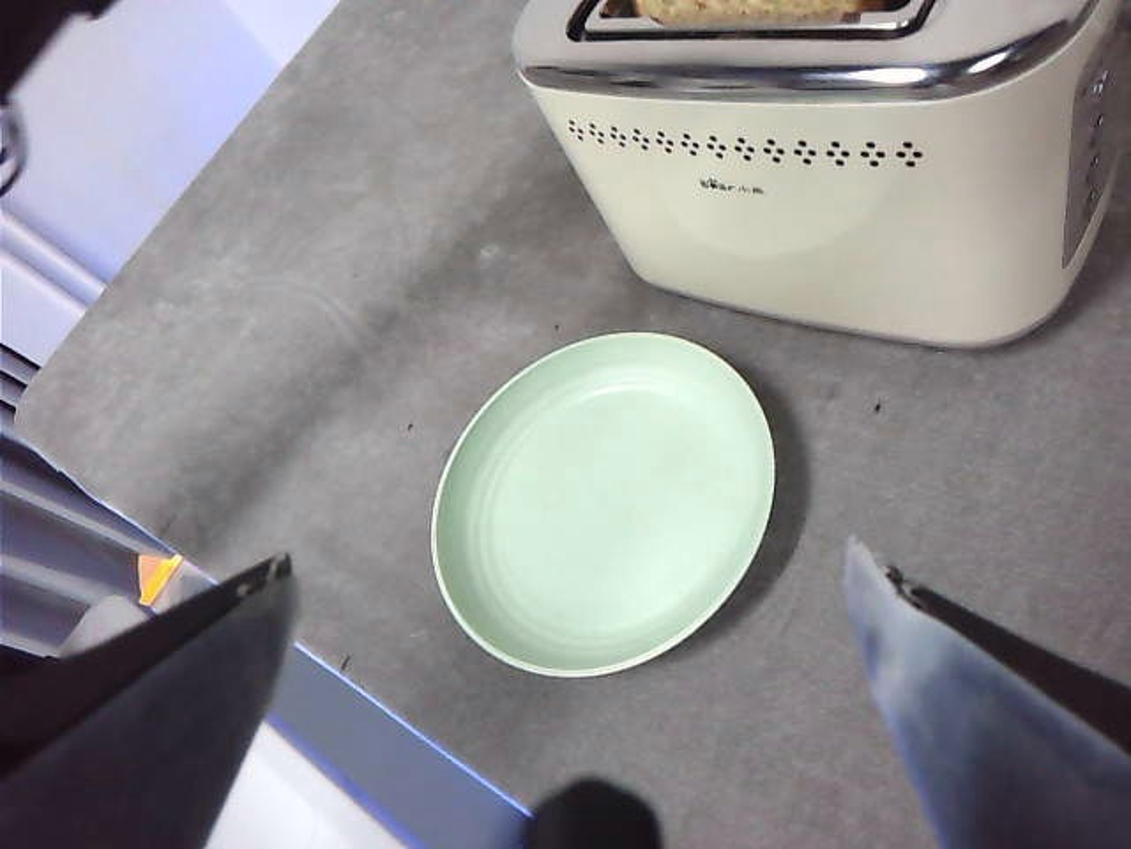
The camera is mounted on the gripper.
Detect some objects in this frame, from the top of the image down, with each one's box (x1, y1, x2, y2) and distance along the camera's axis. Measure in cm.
cream toaster: [514, 0, 1127, 347]; 29.9 cm
light green plate: [433, 334, 774, 677]; 44.1 cm

